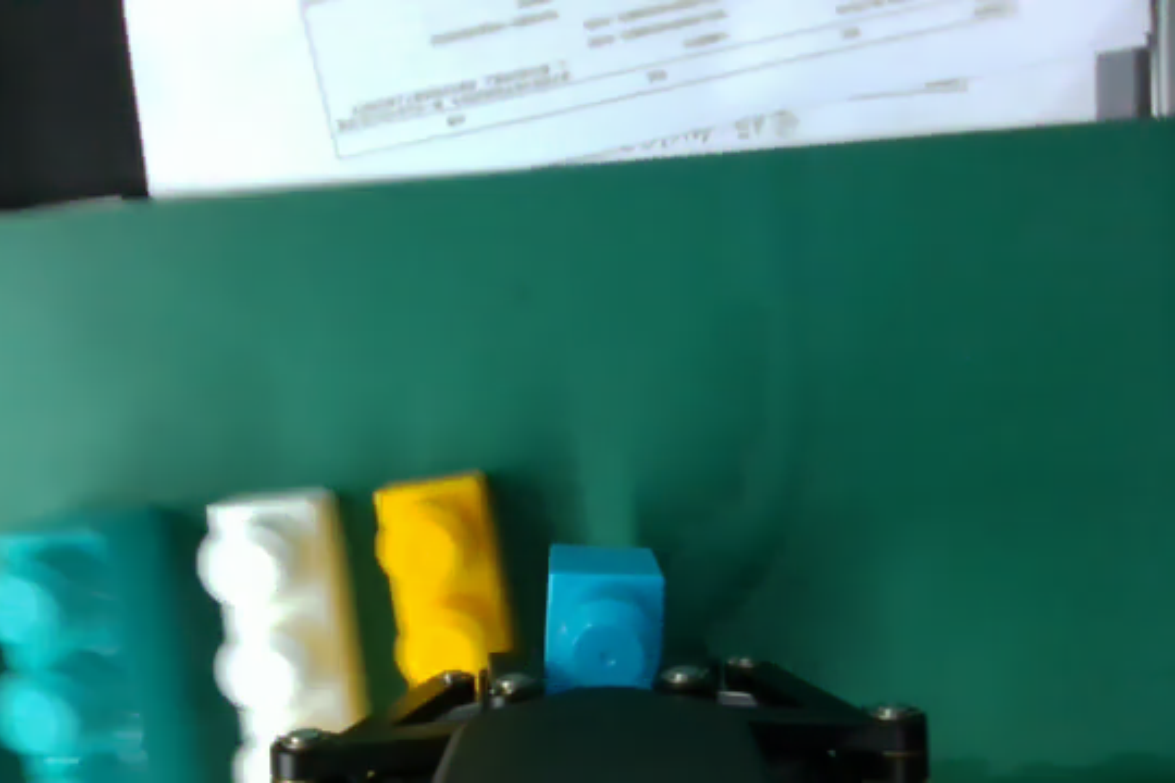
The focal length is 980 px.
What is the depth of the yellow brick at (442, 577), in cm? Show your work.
Actual span ~ 3.6 cm
Edges: (390, 588), (504, 566)
Apparent span = sqrt((504 - 390)**2 + (588 - 566)**2) = 116 px
Distance = focal length * actual span / apparent span = 980 * 3.6 / 116 = 30.4 cm
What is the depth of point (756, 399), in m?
0.325
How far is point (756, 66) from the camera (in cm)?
31.3
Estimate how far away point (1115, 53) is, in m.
0.313
